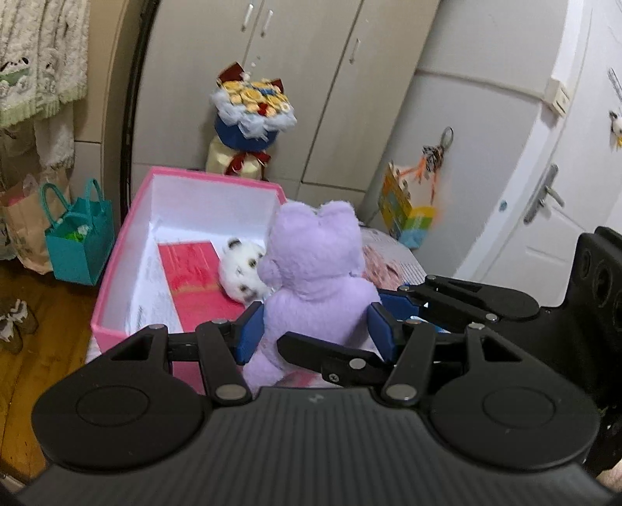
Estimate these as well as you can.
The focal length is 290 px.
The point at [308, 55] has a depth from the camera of 91.2 centimetres.
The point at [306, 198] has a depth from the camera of 129.2 centimetres.
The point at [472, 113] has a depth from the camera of 81.9 centimetres.
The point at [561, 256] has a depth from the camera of 95.3 centimetres.
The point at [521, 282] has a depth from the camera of 96.9 centimetres.
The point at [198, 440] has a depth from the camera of 4.3 centimetres.
